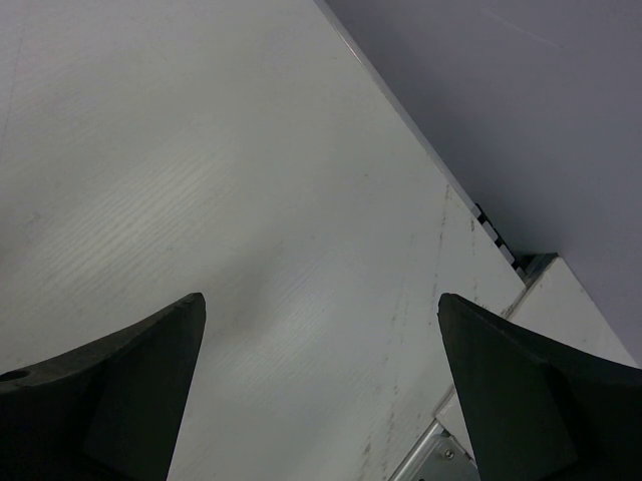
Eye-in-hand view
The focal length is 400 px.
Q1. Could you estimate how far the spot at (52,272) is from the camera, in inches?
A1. I'd estimate 8.8 inches.

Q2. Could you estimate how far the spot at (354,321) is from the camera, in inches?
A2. I'd estimate 11.5 inches.

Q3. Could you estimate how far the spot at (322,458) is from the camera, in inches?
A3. I'd estimate 10.9 inches.

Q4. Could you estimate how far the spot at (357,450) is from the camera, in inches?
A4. I'd estimate 11.2 inches.

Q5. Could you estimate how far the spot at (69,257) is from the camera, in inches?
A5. I'd estimate 9.0 inches.

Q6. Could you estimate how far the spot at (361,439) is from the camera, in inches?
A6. I'd estimate 11.3 inches.

